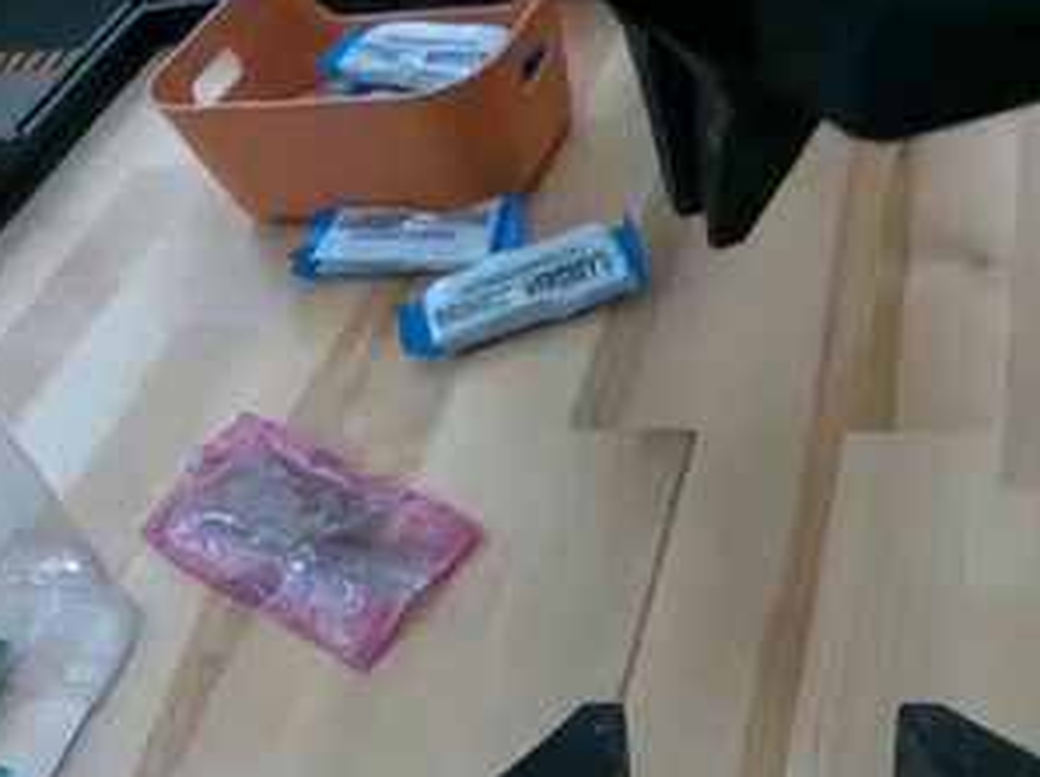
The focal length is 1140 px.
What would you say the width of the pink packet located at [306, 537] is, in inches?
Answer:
2 inches
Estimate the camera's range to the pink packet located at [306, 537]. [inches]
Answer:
14 inches
